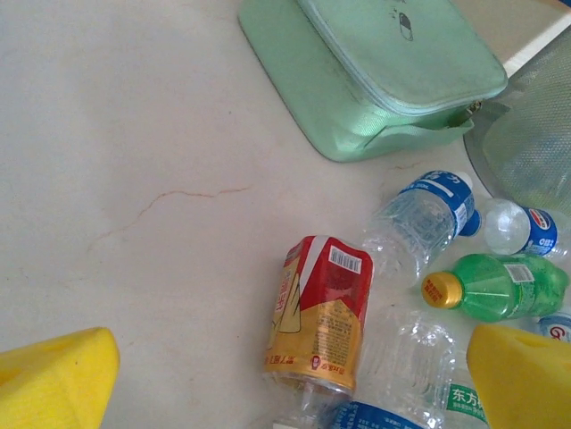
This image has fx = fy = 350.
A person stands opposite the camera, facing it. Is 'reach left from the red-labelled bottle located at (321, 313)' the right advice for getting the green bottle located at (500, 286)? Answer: yes
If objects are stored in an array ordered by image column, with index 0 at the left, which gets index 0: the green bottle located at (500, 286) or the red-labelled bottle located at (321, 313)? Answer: the red-labelled bottle
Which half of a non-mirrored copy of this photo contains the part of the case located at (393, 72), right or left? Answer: right
